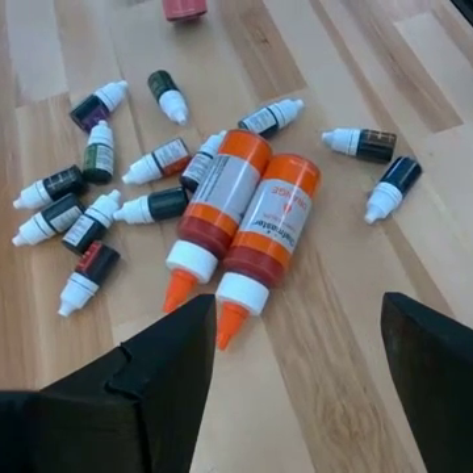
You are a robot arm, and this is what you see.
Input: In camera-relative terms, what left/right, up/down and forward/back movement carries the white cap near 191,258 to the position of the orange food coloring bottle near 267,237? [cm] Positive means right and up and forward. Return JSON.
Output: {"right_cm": 4.2, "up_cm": 1.2, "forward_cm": -0.3}
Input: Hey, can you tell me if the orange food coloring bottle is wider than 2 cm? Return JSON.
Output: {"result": true}
